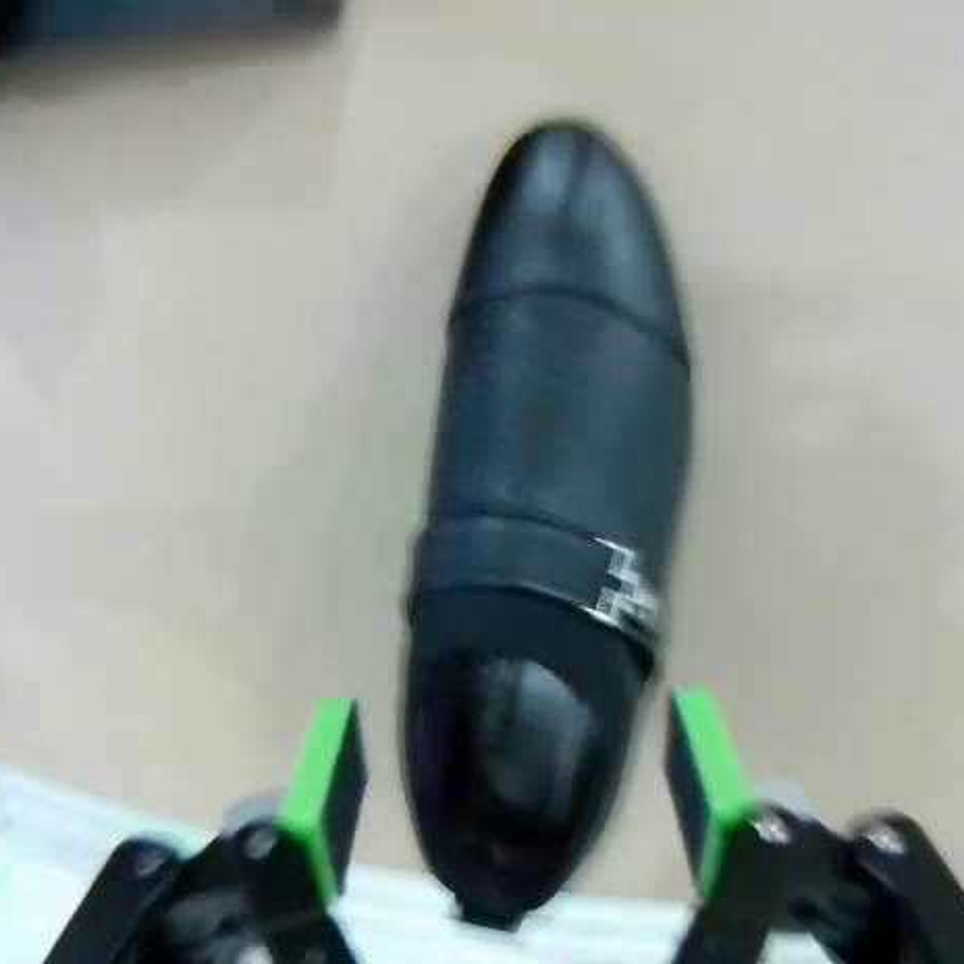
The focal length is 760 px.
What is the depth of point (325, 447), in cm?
29.6
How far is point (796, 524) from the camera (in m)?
0.271
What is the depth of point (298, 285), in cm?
28.4
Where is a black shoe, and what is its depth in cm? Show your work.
Position in the image: (561, 435)
Opposite edges: (428, 510), (671, 545)
Apparent size = √((671 − 428)² + (545 − 510)²) = 246 px
Actual size ≈ 7.7 cm
Depth = focal length × actual size ÷ apparent size = 760 × 7.7 ÷ 246 = 23.8 cm
